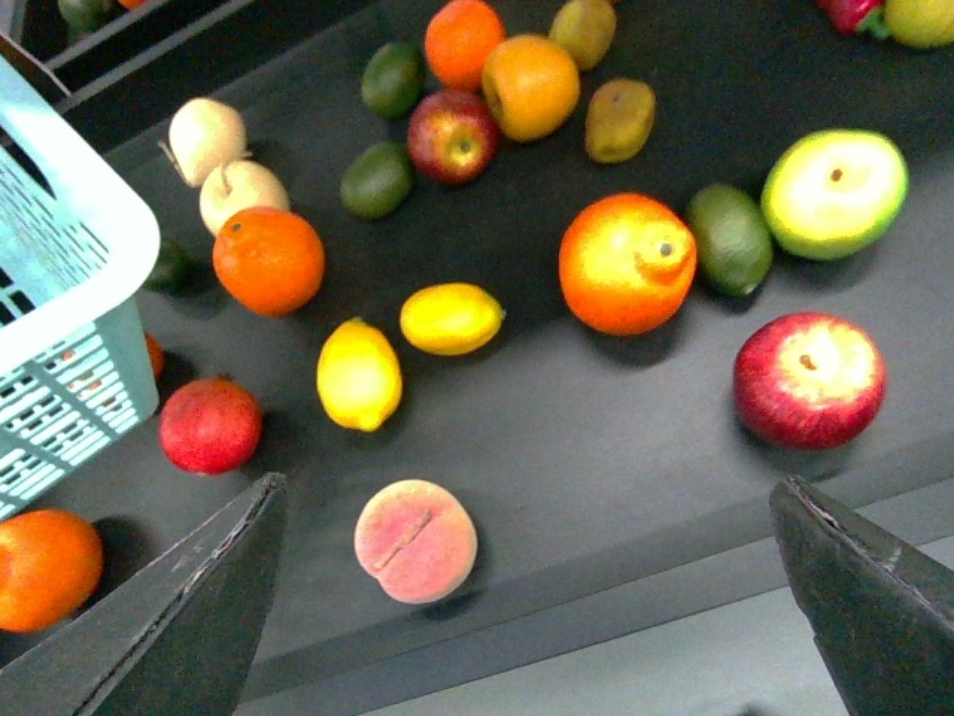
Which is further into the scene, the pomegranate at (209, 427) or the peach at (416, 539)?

The pomegranate

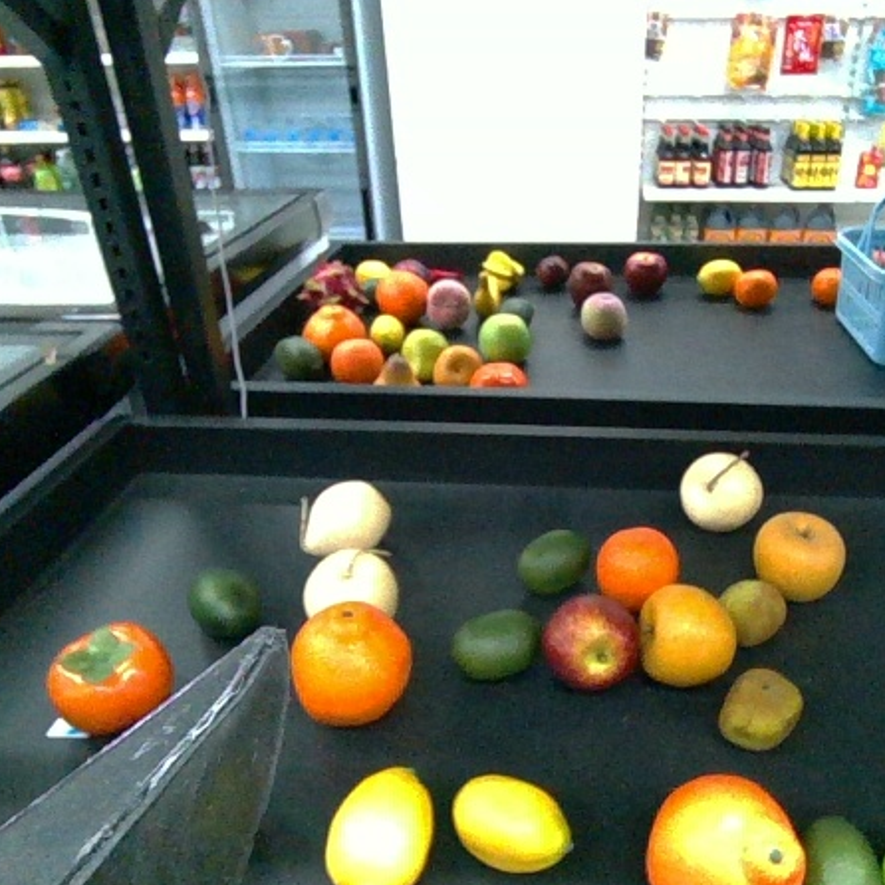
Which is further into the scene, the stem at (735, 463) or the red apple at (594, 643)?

The stem

